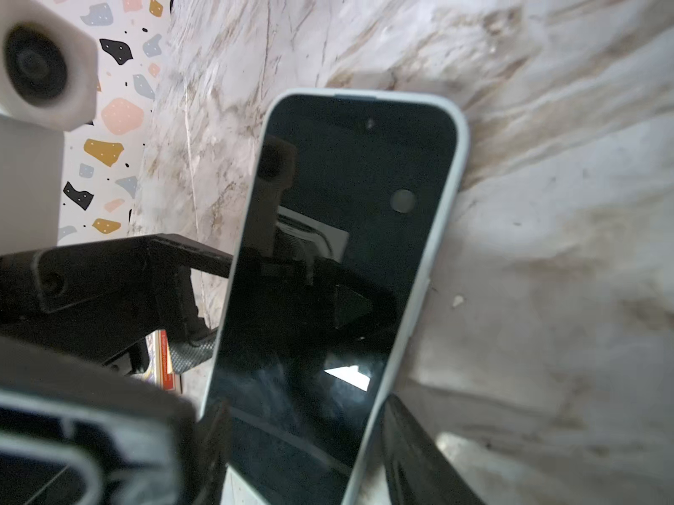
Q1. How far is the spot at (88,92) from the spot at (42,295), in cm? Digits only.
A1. 6.9

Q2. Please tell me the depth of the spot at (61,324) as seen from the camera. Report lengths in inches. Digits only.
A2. 3.6

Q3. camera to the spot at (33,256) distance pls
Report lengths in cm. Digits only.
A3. 8.0

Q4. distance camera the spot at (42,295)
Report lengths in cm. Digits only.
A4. 8.0

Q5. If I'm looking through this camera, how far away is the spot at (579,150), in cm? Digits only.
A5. 7.6

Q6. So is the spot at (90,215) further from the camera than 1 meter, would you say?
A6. No.

